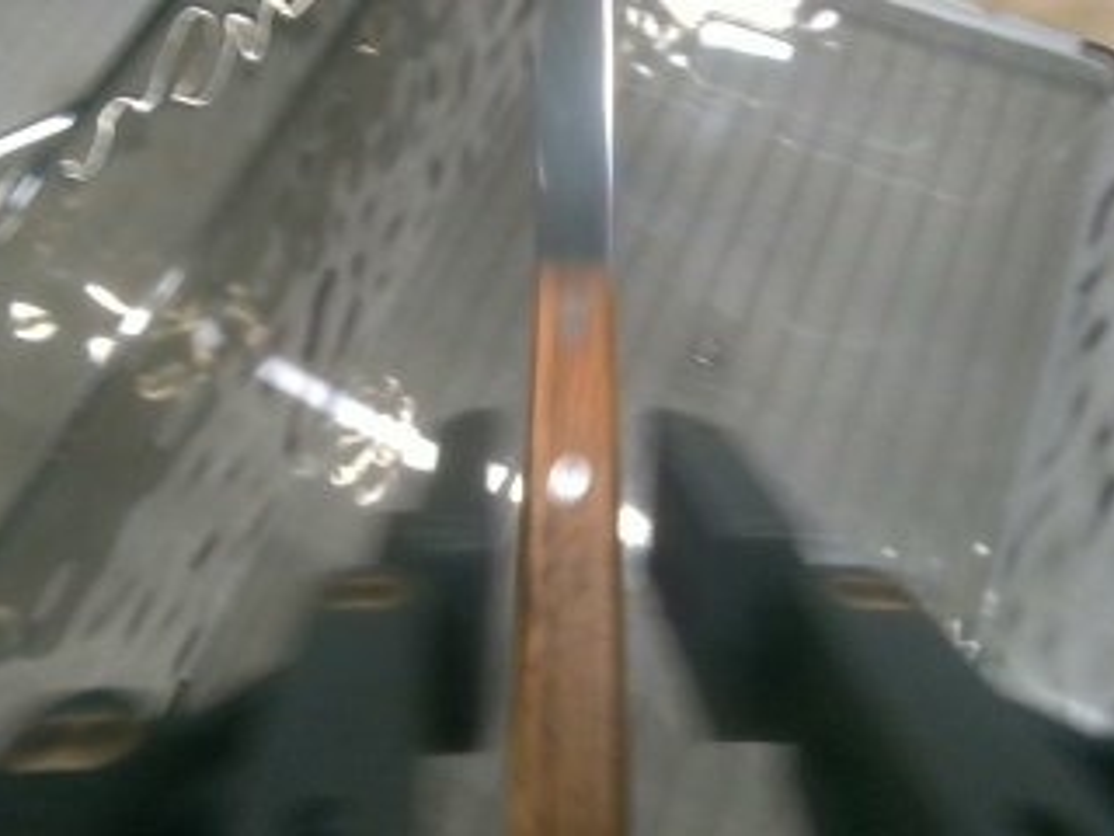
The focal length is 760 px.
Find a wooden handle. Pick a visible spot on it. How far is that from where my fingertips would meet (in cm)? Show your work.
Where the fingertips would meet: at (563, 462), depth ≈ 11.2 cm
Wooden handle: at (569, 750), depth ≈ 8.0 cm
Forward = object depth − fingertip depth = 8.0 − 11.2 = -3.2 cm
Right of the fingertips ≈ -0.2 cm
Down from the fingertips ≈ 2.9 cm
Straight-line distance = √(forward² + right² + down²) = √((-3.2)² + (-0.2)² + 2.9²) = 4.3 cm
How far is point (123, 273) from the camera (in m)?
0.135
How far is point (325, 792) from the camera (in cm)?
4.6
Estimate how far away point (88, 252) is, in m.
0.126
